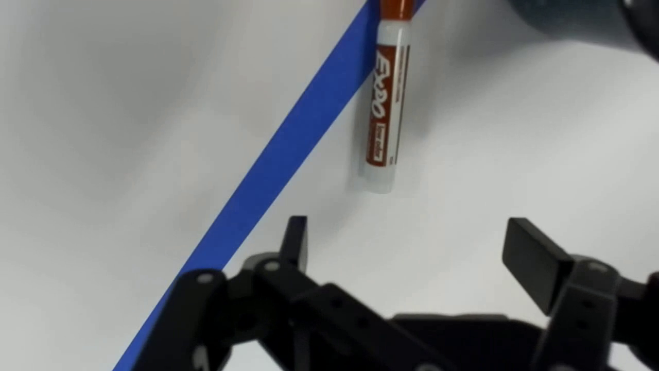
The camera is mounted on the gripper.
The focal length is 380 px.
I'd like to know how much farther point (40, 218) is than point (279, 81) from where the camera is. Tell me briefly.
Along the optical axis, point (40, 218) is offset behind point (279, 81) by 3.7 cm.
Give me the depth of point (539, 350). Tell me briefly.
Measured from the camera, point (539, 350) is 7.5 cm away.
Depth estimate for point (579, 309), please. Tell me briefly.
Point (579, 309) lies at roughly 8.9 cm from the camera.
distance point (378, 200) and point (159, 118)
Tell me briefly.
The actual distance between point (378, 200) and point (159, 118) is close to 14.3 cm.
Is point (159, 118) further away from the camera than point (257, 326)?
yes
